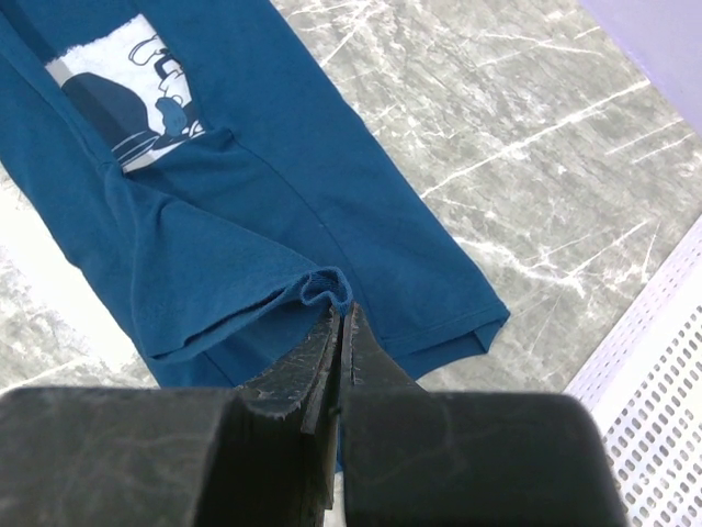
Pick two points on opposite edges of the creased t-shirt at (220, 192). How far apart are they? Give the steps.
Real span ≈ 22.8 cm
Endpoints: (95, 291), (341, 99)
Apparent span = sqrt((341 - 95)^2 + (291 - 99)^2) = 312 px
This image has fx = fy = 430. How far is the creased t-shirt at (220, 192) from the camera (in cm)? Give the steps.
Depth = focal length * real span / apparent span = 430 * 22.8 / 312 = 31.4 cm
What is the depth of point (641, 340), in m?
0.347
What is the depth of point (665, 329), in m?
0.352
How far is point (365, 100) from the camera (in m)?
0.352
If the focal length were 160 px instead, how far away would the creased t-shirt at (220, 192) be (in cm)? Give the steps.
Depth = focal length * real span / apparent span = 160 * 22.8 / 312 = 11.7 cm
